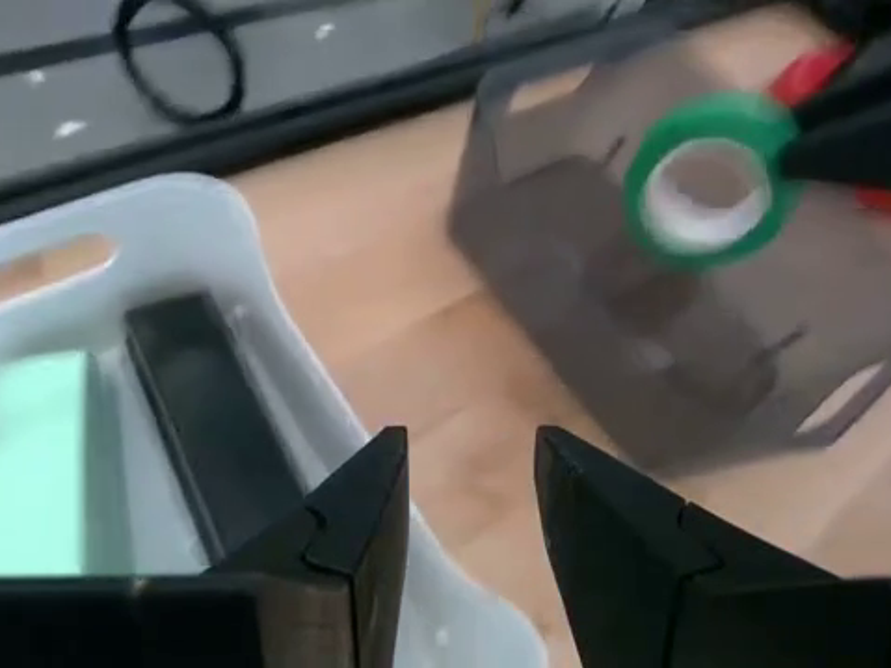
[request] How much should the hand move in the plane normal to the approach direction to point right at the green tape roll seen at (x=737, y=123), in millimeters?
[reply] You'd move 101 mm right and 55 mm up.
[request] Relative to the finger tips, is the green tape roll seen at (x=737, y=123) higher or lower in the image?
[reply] In the image, the green tape roll seen at (x=737, y=123) appears higher than the finger tips.
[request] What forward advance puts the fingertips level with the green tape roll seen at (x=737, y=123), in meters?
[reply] 0.124 m.
